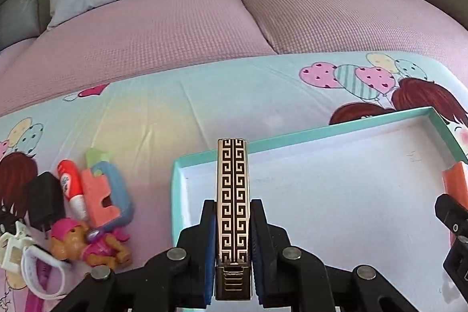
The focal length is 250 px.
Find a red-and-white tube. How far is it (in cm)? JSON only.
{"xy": [72, 189], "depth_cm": 20.7}
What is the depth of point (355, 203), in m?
0.193
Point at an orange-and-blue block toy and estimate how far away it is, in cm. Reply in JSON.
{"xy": [109, 197], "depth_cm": 20.1}
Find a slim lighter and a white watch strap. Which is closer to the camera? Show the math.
Slim lighter: at (232, 209), depth ≈ 10.6 cm
White watch strap: at (38, 273), depth ≈ 16.2 cm
Compare the depths: 10.6 < 16.2
Closer: slim lighter
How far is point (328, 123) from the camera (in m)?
0.251
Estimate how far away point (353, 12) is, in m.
0.433
